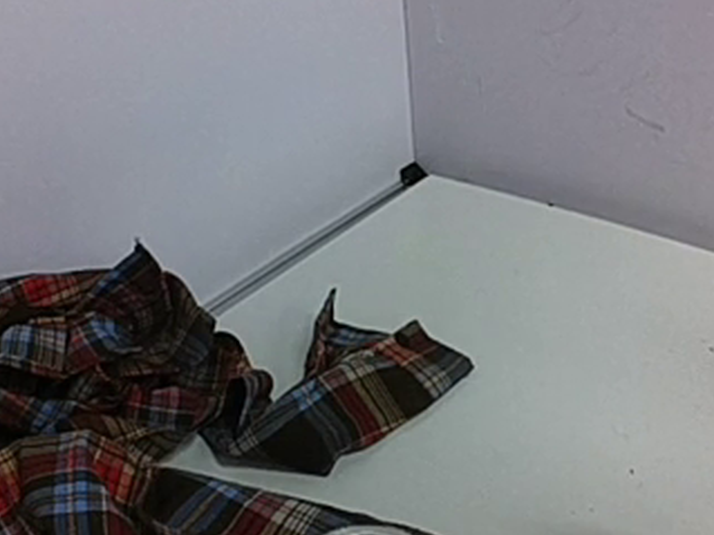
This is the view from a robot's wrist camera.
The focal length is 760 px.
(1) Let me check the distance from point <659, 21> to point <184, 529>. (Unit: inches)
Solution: 24.2 in
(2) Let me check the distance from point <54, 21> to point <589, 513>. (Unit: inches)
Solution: 20.8 in
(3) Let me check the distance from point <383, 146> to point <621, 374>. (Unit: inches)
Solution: 17.5 in
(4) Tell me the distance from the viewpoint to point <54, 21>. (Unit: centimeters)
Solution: 54.2 cm
